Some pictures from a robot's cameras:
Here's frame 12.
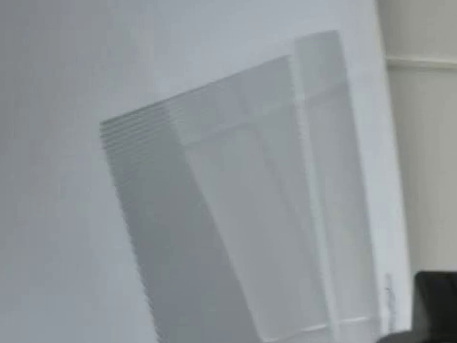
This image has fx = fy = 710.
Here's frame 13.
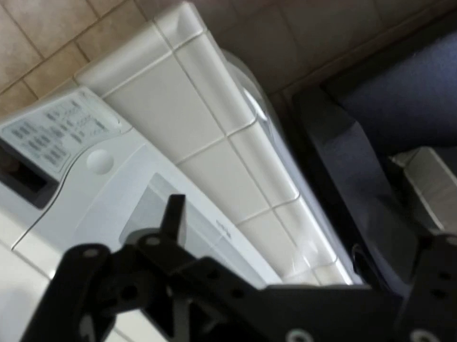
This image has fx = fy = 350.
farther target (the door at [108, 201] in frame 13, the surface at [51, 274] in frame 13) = The door at [108, 201] in frame 13
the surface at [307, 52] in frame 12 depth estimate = 30.4cm
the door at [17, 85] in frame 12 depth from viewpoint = 16.5cm
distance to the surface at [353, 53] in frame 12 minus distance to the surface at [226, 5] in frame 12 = 10.2cm
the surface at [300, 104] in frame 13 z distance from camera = 123.4cm
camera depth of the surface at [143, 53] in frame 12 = 20.6cm
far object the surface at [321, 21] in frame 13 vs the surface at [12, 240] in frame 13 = The surface at [321, 21] in frame 13
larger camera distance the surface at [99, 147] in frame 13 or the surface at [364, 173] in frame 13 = The surface at [364, 173] in frame 13
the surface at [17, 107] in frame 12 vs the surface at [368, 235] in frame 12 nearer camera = The surface at [17, 107] in frame 12
